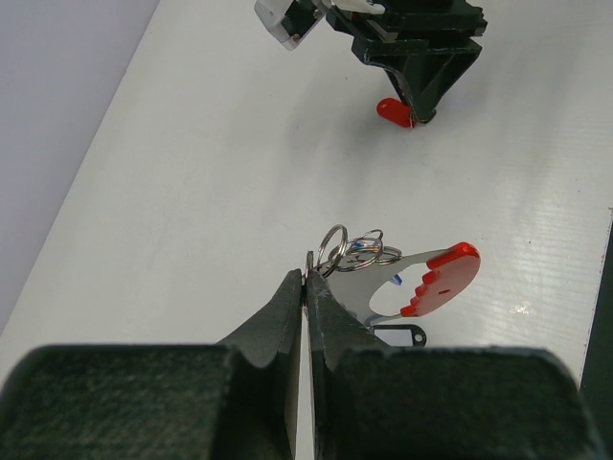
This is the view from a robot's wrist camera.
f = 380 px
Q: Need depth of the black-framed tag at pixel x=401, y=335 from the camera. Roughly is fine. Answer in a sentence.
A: The black-framed tag at pixel x=401, y=335 sits 12 inches from the camera.
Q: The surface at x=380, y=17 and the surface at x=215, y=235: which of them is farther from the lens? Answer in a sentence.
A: Of the surface at x=380, y=17 and the surface at x=215, y=235, the more remote from the camera is the surface at x=215, y=235.
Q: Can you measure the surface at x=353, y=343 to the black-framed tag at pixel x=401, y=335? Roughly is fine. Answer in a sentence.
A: The vector from the surface at x=353, y=343 to the black-framed tag at pixel x=401, y=335 has a length of 10 inches.
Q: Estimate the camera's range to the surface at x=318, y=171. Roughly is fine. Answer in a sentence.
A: Looking through the camera, the surface at x=318, y=171 is about 16 inches away.
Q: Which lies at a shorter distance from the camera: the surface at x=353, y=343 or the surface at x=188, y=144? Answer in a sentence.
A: Between the surface at x=353, y=343 and the surface at x=188, y=144, the one that comes first in depth is the surface at x=353, y=343.
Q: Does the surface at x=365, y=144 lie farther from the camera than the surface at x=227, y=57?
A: nope
